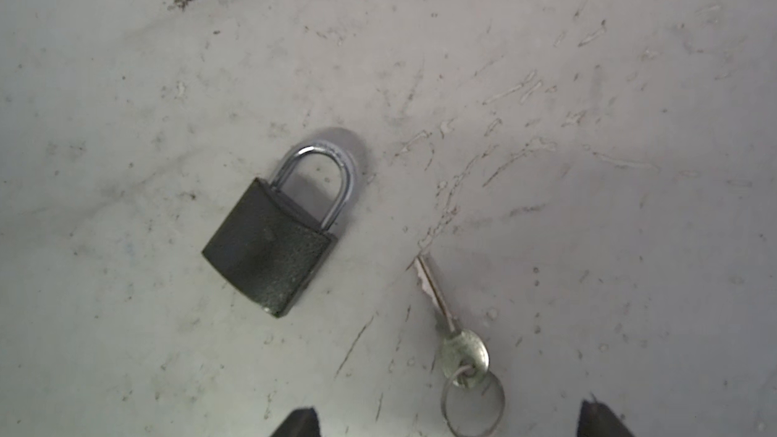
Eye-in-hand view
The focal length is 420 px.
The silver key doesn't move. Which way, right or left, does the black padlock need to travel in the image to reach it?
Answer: Right
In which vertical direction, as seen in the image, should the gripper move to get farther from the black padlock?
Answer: Down
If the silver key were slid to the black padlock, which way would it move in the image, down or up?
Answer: Up
